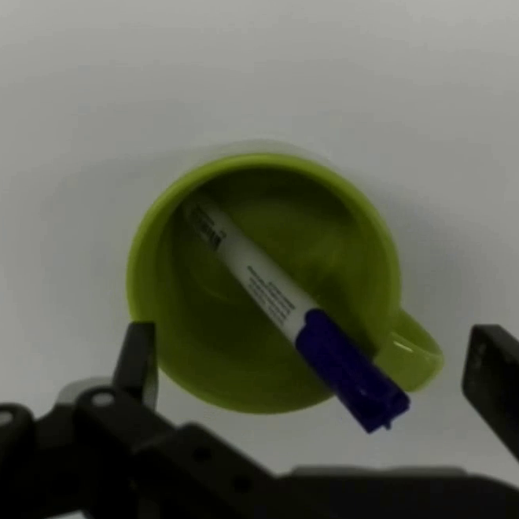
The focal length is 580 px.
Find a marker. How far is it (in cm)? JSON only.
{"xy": [373, 397], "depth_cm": 16.9}
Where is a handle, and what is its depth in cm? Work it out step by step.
Pixel: (408, 358)
Opposite edges: (389, 336), (433, 376)
Apparent size = sqrt((433 - 389)^2 + (376 - 336)^2) = 59 px
True size ≈ 2.1 cm
Distance = focal length * true size / apparent size = 580 * 2.1 / 59 = 20.6 cm
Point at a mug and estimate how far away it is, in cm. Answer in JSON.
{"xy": [296, 207], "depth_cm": 26.2}
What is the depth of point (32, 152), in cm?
26.9
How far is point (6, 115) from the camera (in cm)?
26.5
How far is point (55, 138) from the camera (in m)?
0.266
